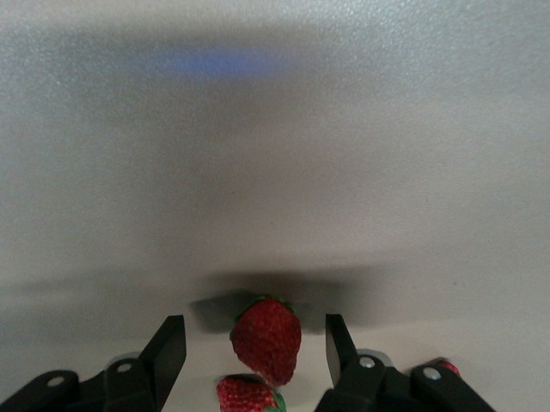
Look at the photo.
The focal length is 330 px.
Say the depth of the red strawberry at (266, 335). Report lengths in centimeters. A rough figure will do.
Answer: 14 centimeters
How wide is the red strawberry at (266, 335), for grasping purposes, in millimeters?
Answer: 30 millimeters
